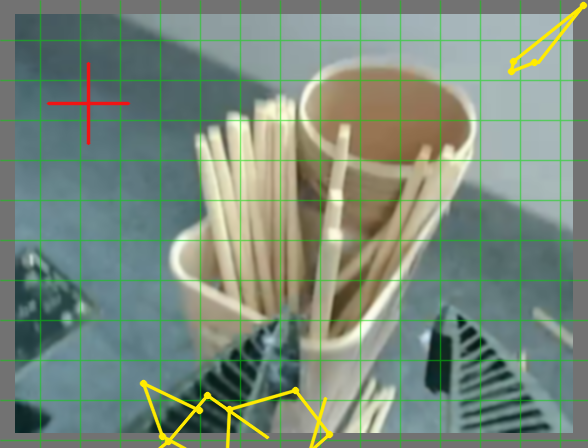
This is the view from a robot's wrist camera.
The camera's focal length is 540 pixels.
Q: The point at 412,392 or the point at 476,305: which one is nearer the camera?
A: point at 412,392
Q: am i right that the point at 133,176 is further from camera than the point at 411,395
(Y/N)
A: Y.
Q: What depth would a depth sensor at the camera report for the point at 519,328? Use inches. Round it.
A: 15
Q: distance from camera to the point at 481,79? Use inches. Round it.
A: 16
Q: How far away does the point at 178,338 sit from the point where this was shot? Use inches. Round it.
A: 15
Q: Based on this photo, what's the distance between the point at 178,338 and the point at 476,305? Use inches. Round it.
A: 9
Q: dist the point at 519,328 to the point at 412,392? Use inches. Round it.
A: 4
